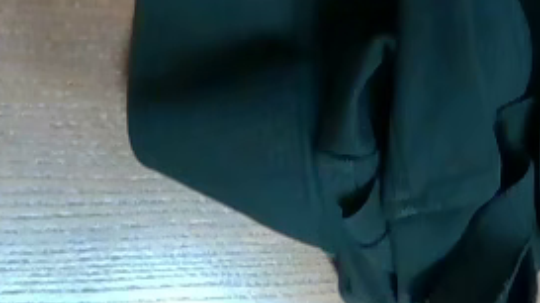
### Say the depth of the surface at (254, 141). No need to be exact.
~9 inches

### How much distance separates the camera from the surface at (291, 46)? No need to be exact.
~9 inches

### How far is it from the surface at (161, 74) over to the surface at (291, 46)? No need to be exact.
~2 inches

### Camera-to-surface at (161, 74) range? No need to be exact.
~9 inches

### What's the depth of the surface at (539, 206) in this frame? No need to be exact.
~9 inches

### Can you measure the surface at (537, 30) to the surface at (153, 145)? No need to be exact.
~6 inches

